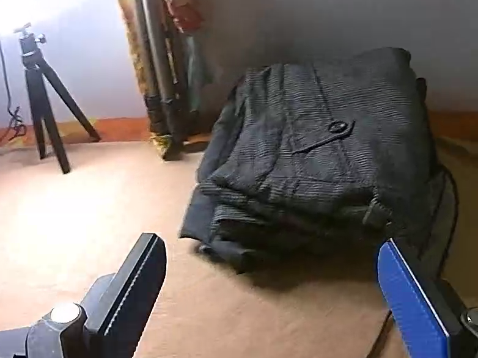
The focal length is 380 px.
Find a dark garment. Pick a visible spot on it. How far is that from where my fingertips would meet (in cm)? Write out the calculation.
Where the fingertips would meet: pixel (272, 242), depth ≈ 12.9 cm
Dark garment: pixel (320, 157), depth ≈ 34.3 cm
Ahead = object depth - fingertip depth = 34.3 - 12.9 = 21.4 cm
Right of the fingertips ≈ 4.6 cm
Down from the fingertips ≈ -1.9 cm
Distance = √(ahead² + right² + down²) = √(21.4² + 4.6² + (-1.9)²) = 22.0 cm
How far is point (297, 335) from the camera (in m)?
0.28
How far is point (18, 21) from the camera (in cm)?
42.3
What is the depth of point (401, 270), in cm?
9.2
